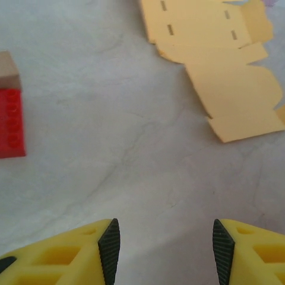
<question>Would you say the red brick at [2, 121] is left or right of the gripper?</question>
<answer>left</answer>
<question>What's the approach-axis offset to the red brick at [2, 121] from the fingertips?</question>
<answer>0.125 m</answer>
